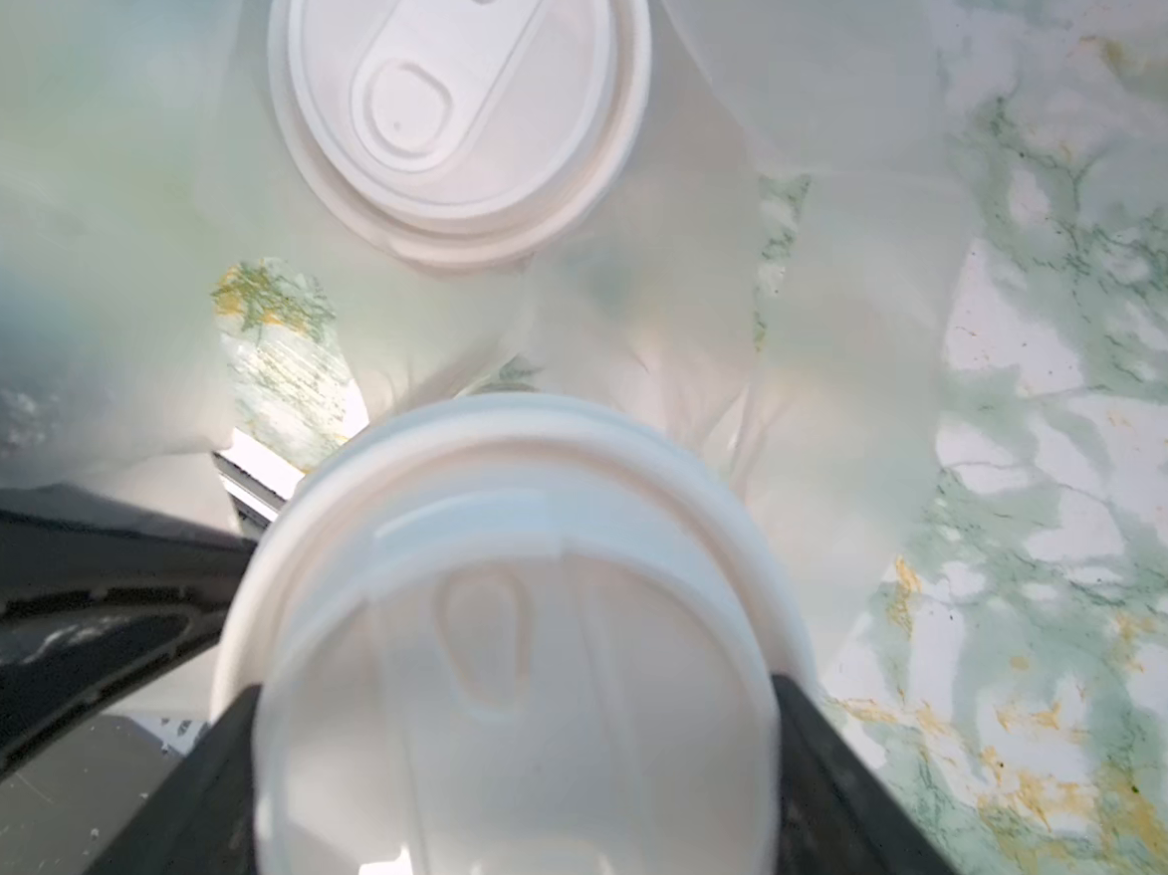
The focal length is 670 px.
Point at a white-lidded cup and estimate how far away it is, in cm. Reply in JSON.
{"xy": [513, 625], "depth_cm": 8.2}
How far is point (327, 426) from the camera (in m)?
0.34
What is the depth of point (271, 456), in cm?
34.8
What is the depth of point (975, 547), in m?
0.33
